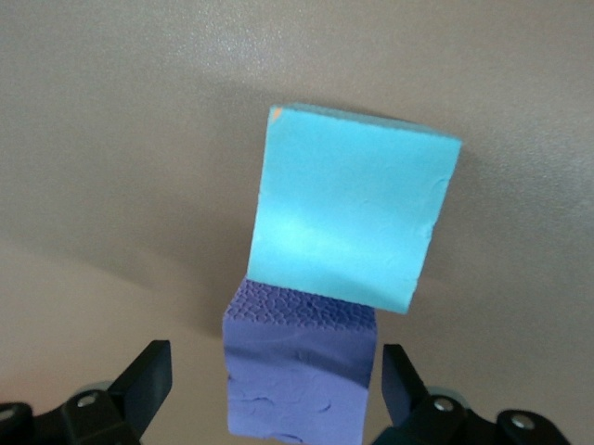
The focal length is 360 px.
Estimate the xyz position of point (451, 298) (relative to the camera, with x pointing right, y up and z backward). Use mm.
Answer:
(79, -38, -188)

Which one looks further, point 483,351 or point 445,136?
point 483,351

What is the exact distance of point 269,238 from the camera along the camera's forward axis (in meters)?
0.123

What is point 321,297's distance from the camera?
6.01 inches

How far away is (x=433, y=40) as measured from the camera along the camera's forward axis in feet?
0.490

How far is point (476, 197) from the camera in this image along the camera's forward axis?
169mm

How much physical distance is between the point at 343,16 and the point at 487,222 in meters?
0.115

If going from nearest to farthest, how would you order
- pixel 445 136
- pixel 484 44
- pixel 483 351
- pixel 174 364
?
pixel 445 136 < pixel 484 44 < pixel 483 351 < pixel 174 364

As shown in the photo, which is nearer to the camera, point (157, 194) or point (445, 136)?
point (445, 136)

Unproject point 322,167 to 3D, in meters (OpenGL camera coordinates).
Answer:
(0.007, 0.019, -0.113)

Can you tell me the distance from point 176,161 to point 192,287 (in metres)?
0.071

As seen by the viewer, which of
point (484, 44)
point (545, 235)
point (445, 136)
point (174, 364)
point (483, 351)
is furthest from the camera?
point (174, 364)

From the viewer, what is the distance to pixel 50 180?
19.1 cm

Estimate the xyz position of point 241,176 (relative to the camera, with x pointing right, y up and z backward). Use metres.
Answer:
(-0.029, 0.025, -0.179)

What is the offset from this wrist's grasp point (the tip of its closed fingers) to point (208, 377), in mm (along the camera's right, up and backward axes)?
(-47, -33, -61)

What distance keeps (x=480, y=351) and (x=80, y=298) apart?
0.234m

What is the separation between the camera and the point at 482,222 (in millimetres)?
173

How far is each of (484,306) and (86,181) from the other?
0.219 meters

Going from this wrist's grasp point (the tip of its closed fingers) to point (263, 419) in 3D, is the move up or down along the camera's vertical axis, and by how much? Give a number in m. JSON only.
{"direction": "down", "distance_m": 0.020}

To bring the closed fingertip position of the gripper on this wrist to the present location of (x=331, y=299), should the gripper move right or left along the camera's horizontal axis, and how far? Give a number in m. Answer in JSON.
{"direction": "right", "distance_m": 0.024}

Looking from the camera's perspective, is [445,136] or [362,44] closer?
[445,136]

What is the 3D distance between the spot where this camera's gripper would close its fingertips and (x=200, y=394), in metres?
0.096

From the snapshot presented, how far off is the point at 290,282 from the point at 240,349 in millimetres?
38

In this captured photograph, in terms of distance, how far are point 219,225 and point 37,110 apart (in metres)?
0.107

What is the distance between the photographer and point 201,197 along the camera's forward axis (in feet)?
0.606

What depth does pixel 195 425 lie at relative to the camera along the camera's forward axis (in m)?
0.240

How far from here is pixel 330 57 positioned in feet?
0.512
